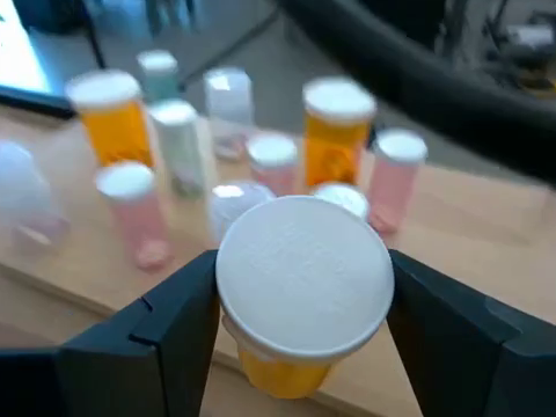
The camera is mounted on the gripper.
Q: Quick one: is the orange bottle at (294, 302) under 20 millimetres wide?
A: No B: Yes
A: A
